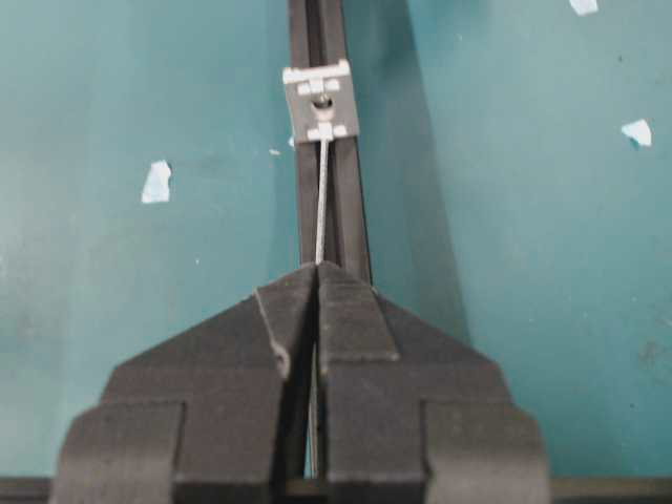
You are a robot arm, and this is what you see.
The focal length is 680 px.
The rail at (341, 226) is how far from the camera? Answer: 19.9 cm.
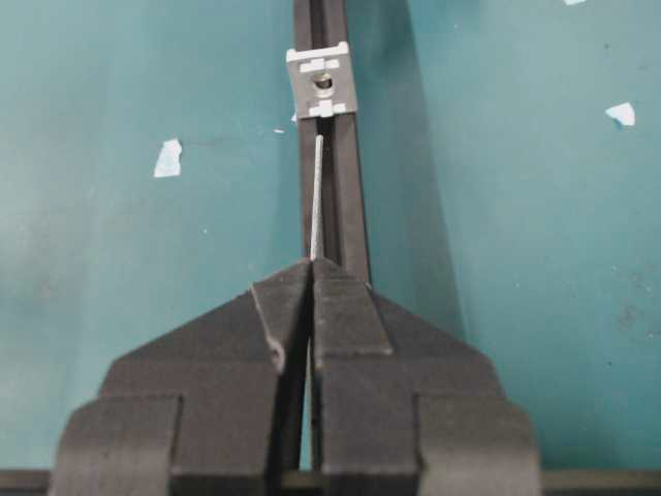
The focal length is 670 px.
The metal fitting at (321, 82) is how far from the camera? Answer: 21.4 cm.
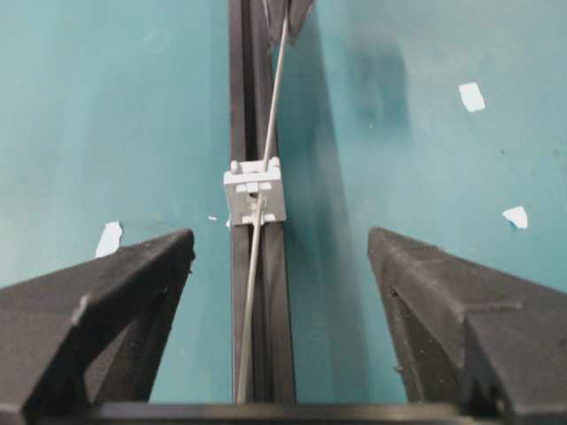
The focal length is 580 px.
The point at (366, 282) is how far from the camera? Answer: 23.9 cm.
